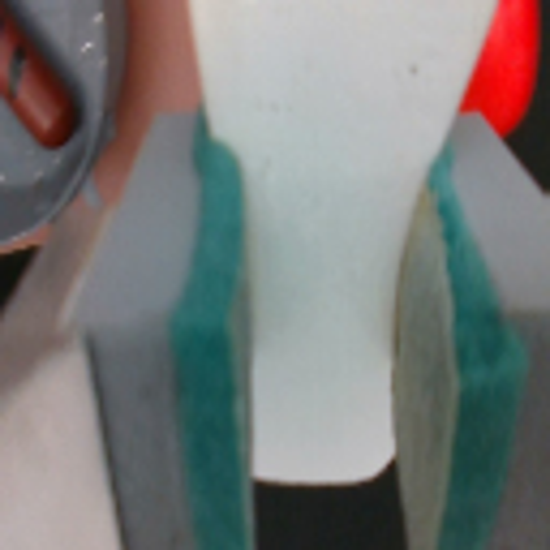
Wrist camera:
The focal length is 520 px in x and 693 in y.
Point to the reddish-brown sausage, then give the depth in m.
x=32, y=88, 0.250 metres
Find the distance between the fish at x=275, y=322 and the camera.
Fish not found
